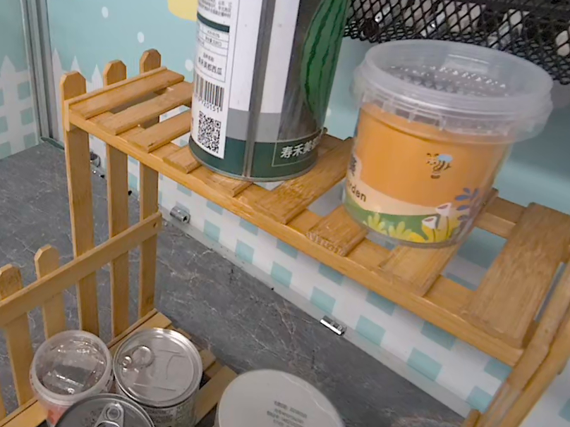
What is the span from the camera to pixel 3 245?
577 mm

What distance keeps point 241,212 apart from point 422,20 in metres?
0.16

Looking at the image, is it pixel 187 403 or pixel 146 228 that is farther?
pixel 146 228

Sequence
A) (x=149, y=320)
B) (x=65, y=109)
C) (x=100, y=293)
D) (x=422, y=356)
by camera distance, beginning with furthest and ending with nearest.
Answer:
(x=422, y=356) > (x=100, y=293) > (x=149, y=320) > (x=65, y=109)

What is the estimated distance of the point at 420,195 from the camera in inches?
8.75

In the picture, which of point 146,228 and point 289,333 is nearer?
point 146,228

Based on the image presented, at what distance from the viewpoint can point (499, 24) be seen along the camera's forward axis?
310mm

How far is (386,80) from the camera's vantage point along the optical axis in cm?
20.7

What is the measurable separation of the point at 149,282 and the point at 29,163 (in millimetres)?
421

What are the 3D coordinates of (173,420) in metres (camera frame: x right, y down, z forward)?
(-0.090, 0.158, 0.381)

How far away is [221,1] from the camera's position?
8.76 inches

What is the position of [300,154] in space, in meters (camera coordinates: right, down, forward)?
(0.005, -0.029, 0.267)

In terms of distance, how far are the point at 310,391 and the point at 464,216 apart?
188 mm

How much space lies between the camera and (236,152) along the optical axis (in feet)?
0.84

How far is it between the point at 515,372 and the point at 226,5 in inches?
7.10

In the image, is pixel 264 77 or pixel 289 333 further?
pixel 289 333

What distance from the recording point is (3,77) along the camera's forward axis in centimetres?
73.9

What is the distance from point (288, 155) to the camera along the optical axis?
263mm

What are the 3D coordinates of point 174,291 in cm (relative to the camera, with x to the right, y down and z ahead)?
(-13.7, 9.0, 58.0)

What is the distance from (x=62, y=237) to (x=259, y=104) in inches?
19.00

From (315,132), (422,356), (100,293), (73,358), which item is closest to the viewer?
(315,132)

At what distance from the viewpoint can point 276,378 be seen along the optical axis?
369mm

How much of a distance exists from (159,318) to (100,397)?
180 millimetres
